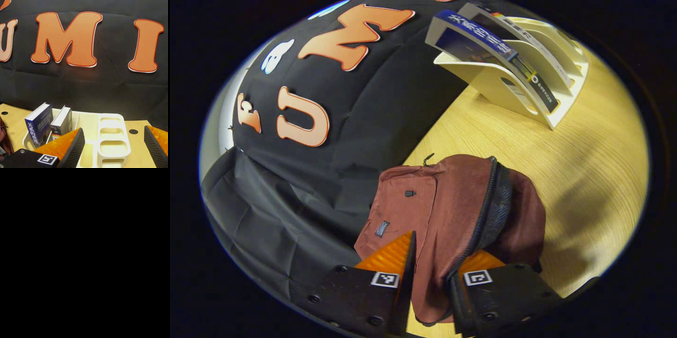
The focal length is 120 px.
Of the books at (39, 123) and the point at (105, 79), the more distant from the viewpoint is the point at (105, 79).
Measured from the camera, the bookshelf at (110, 140) is 32.2 centimeters away.
The distance from the camera to the point at (129, 30) is 47.7 centimeters.
When the point at (159, 142) and the point at (95, 96) are compared by camera distance, the farther is the point at (95, 96).
The straight-line distance between the bookshelf at (110, 140) and the books at (39, 123) is 22.8 centimeters.
